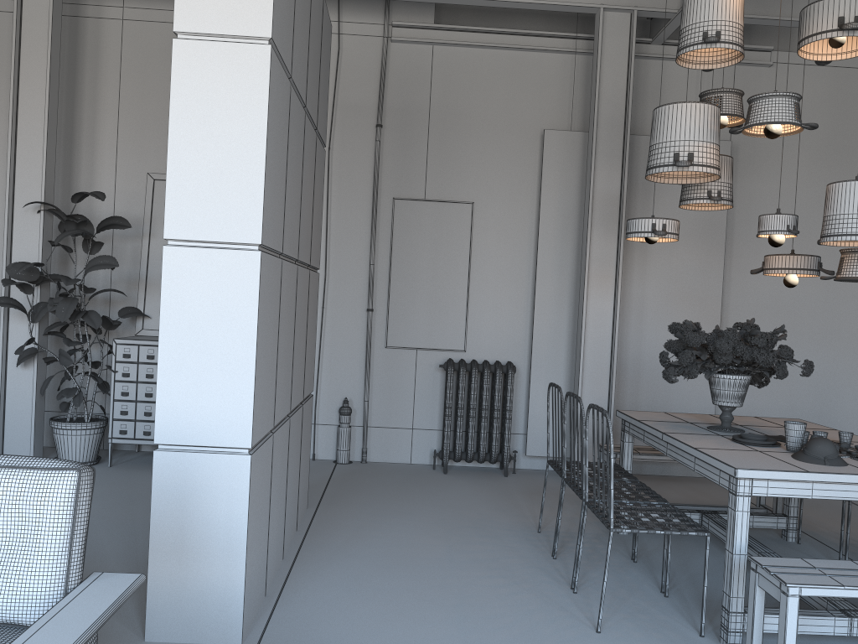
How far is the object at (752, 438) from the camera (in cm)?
384.1
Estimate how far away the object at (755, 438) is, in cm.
386.5
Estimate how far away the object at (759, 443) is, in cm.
383.5
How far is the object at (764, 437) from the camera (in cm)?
403.3
